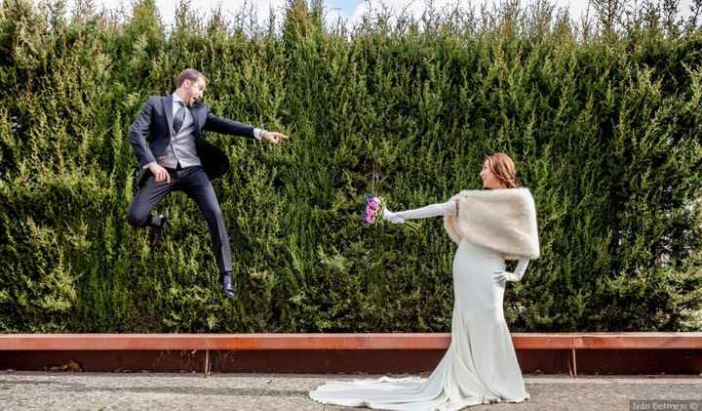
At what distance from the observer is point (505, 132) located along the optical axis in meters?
6.68

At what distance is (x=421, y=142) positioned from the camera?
22.1 feet

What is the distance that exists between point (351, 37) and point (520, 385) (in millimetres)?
3777

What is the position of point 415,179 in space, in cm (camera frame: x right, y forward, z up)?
(63, 671, 26)

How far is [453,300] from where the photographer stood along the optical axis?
664cm

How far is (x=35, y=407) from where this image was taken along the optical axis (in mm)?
4789

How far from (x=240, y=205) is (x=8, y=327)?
2.56 metres

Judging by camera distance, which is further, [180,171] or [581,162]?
[581,162]

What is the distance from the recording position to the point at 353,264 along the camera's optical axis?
21.8 ft

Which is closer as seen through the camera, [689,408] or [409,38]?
[689,408]

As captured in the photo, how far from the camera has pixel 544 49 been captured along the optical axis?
269 inches

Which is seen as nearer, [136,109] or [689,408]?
[689,408]

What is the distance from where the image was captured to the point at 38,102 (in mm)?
6707

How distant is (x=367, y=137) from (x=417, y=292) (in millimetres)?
1594

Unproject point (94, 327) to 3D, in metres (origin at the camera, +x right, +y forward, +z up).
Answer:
(-2.52, 6.74, -1.20)

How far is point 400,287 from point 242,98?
242 cm

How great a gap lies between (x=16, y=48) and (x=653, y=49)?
6.24 meters

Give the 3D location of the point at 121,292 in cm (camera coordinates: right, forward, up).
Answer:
(-225, 671, -85)

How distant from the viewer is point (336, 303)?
663 centimetres

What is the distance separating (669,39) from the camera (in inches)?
268

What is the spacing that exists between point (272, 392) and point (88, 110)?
3.35 metres
